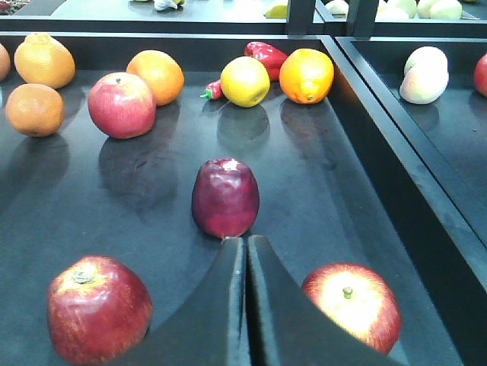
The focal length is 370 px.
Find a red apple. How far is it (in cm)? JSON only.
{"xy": [99, 300], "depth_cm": 27.0}
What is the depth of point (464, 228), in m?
0.35
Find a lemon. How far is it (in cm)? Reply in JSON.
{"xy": [244, 78], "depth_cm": 62.2}
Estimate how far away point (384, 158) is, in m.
0.47
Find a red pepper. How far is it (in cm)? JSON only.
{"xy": [271, 56], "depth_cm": 72.7}
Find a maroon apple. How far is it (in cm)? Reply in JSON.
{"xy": [225, 198], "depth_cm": 37.7}
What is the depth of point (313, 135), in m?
0.61
